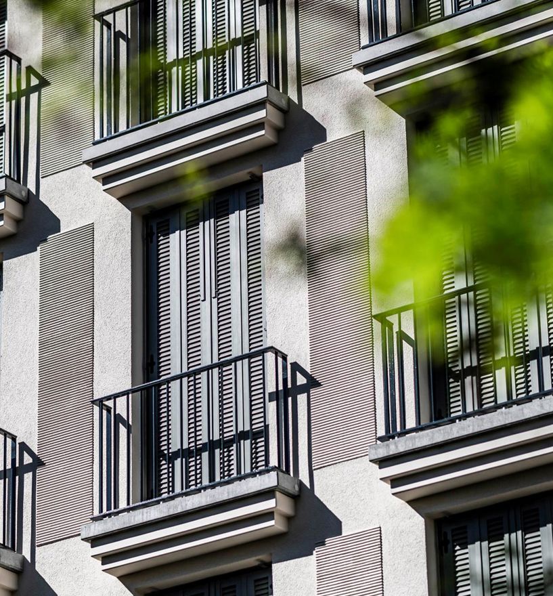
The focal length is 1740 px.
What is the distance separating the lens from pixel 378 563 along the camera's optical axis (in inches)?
568

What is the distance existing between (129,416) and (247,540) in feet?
6.46

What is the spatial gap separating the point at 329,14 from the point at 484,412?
4.58 m

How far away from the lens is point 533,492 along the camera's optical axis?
46.1 feet

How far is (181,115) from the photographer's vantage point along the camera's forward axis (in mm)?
16844

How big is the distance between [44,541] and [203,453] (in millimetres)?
1814

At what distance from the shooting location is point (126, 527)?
15.5 metres

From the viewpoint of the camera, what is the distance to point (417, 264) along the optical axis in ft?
25.8

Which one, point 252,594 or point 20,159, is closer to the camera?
point 252,594

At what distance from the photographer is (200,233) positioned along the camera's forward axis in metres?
16.8

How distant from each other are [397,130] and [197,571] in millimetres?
4342

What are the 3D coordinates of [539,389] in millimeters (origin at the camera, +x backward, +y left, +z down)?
(-14297, -2162, 753)

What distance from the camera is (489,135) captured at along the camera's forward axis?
1548 cm

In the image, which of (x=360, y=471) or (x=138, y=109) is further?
(x=138, y=109)

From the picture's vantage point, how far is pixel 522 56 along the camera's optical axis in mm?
15016

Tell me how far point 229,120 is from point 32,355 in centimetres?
312

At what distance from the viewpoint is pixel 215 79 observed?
17328mm

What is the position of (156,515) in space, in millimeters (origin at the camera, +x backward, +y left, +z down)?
(-15297, 1053, 1912)

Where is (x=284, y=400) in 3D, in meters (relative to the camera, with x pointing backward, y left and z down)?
(-15.46, -0.07, 0.91)

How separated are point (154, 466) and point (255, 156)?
309 centimetres
